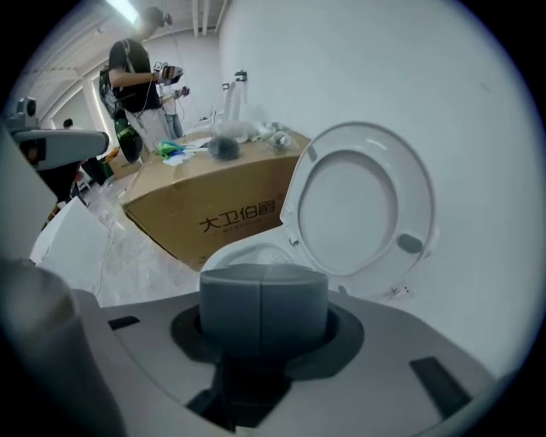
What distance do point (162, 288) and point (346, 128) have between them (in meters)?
1.220

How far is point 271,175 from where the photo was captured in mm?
463

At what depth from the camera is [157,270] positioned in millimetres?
750

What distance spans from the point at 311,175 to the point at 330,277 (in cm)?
27.2

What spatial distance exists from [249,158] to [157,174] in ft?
1.150

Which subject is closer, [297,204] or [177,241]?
[297,204]

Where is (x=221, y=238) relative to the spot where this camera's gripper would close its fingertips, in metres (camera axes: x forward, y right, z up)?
(0.496, -0.233, -0.038)

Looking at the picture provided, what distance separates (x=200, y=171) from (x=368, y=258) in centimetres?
49.0

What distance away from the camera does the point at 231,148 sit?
39.4cm

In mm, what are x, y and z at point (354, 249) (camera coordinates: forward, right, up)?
(240, 176, -62)

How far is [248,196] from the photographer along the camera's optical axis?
1.629ft

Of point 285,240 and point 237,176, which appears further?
point 285,240

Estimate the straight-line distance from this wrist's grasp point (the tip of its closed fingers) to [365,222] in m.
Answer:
0.218

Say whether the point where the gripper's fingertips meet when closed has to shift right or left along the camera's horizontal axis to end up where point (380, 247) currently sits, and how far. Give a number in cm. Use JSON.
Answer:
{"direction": "right", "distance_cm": 19.6}

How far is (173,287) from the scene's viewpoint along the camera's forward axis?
70.3cm

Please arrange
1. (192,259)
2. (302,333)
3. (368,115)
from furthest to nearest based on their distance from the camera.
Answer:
1. (192,259)
2. (368,115)
3. (302,333)

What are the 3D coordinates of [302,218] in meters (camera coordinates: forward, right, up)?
(0.397, 0.100, 0.003)

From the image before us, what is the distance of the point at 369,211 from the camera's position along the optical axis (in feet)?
0.655

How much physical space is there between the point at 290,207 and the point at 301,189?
92 millimetres

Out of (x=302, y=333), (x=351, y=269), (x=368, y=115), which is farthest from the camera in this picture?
(x=368, y=115)

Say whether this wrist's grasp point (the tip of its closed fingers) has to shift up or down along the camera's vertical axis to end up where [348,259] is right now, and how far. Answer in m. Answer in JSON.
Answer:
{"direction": "down", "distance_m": 0.034}

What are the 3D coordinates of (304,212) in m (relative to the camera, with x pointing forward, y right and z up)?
(0.382, 0.101, 0.024)

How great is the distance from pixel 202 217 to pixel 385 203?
0.543 m

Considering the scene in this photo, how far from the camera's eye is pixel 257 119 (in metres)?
1.033

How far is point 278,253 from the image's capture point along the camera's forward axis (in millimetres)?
532

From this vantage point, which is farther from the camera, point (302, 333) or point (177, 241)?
point (177, 241)

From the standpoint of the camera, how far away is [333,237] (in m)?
0.297
